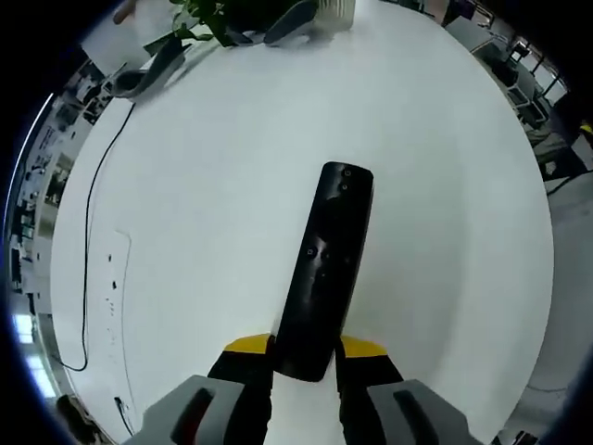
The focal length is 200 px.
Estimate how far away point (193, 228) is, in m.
0.145
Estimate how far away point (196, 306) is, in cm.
13.4
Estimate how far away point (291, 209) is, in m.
0.142
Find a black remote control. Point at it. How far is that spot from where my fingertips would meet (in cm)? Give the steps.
Where the fingertips would meet: at (302, 313), depth ≈ 12.4 cm
Black remote control: at (326, 269), depth ≈ 11.2 cm
Ahead = object depth − fingertip depth = 11.2 − 12.4 = -1.2 cm
Right of the fingertips ≈ 1.4 cm
Down from the fingertips ≈ -3.3 cm
Total distance = √(ahead² + right² + down²) = √((-1.2)² + 1.4² + (-3.3)²) = 3.8 cm
